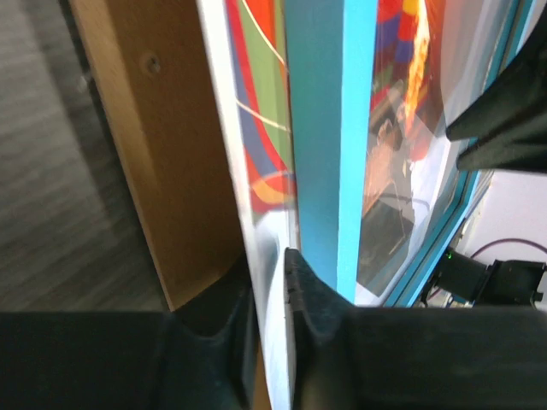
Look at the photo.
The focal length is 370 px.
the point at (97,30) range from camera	0.08 metres.
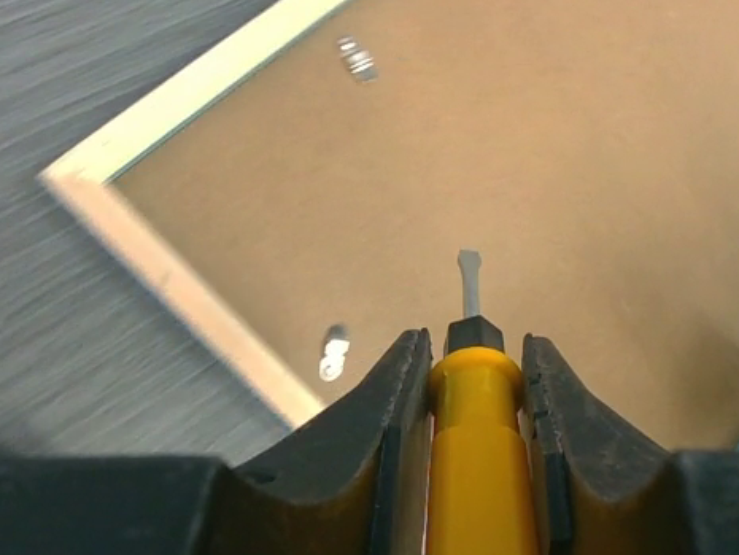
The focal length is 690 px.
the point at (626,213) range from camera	0.34 metres.
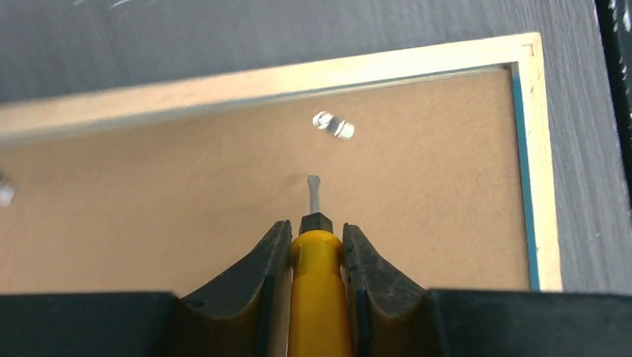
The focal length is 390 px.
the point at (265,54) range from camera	0.22 metres.
